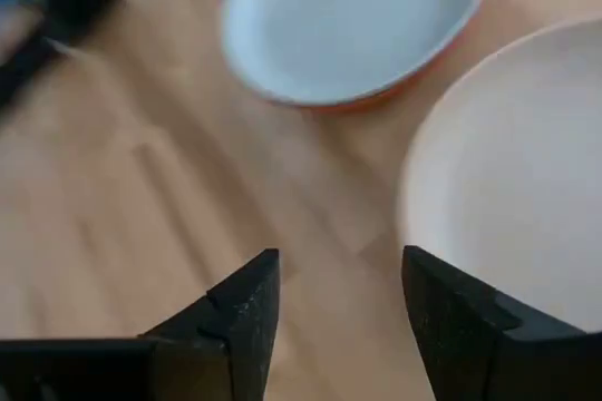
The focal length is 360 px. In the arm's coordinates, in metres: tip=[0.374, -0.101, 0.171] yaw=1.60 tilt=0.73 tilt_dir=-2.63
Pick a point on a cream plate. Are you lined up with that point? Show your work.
Cream plate: at (546, 178)
Where the gripper would land if lowered straight down: (415, 286)
Offset right in the image: about 0.081 m
Offset up in the image: about 0.054 m
Image right, in the arm's axes = (cos(yaw), sin(yaw)) = (cos(1.60), sin(1.60)) = (-0.029, 1.000)
Image up, in the arm's axes = (-sin(yaw), cos(yaw)) = (-1.000, -0.029)
Move = offset right * image right + offset up * image up = 0.081 * (-0.029, 1.000) + 0.054 * (-1.000, -0.029) = (-0.056, 0.079) m
New position = tip + move = (0.374, -0.101) + (-0.056, 0.079) = (0.318, -0.022) m
Distance to move = sqrt((-0.056)^2 + 0.079^2) = 0.097 m
Lined up (within 0.02 m)? 0.097 >= 0.02, so no
